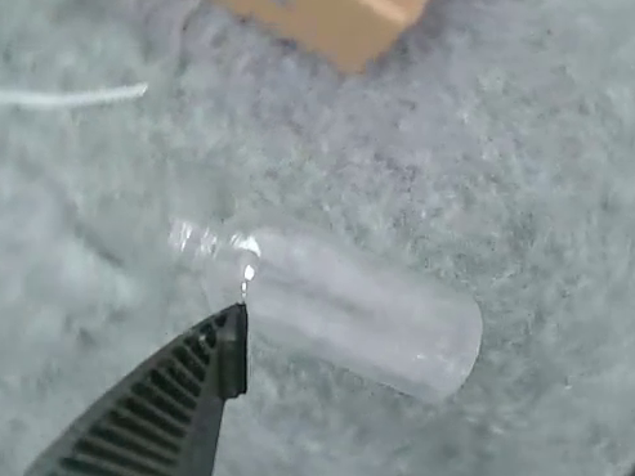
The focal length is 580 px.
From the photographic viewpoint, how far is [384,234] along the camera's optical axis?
0.758 ft

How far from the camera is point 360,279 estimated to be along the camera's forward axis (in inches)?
8.86

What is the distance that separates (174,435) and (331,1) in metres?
0.14

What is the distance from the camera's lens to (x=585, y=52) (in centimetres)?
26.2

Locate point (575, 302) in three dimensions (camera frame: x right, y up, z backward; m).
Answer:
(0.108, -0.027, -0.249)

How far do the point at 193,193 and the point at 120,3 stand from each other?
0.08m

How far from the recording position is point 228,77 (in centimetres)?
22.1

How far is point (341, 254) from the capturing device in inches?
8.86

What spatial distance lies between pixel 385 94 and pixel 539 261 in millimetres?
95

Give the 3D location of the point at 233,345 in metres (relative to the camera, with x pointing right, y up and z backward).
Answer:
(-0.017, -0.022, -0.120)

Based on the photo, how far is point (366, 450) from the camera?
0.22 m

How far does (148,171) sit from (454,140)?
0.403 ft

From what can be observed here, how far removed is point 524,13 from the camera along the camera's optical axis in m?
0.26

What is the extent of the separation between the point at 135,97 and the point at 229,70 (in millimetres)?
37

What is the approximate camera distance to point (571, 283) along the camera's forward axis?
0.816 ft

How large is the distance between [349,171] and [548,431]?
0.441ft

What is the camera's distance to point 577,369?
0.811 feet

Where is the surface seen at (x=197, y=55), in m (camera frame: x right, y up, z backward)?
(-0.045, 0.069, -0.219)
